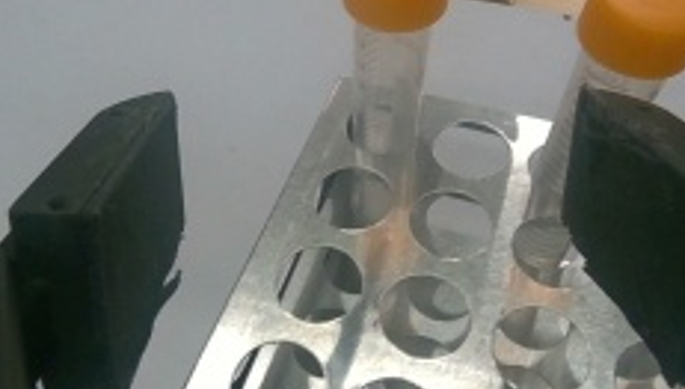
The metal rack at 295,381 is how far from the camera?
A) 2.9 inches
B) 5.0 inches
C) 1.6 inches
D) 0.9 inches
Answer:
B) 5.0 inches
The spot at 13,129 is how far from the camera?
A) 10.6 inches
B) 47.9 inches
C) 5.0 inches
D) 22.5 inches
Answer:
A) 10.6 inches
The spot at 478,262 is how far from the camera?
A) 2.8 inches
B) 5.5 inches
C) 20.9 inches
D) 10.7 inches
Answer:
B) 5.5 inches
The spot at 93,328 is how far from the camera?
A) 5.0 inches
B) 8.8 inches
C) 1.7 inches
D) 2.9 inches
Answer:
D) 2.9 inches
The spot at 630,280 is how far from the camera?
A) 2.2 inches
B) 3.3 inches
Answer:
B) 3.3 inches
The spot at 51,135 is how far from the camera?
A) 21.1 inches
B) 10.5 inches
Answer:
B) 10.5 inches
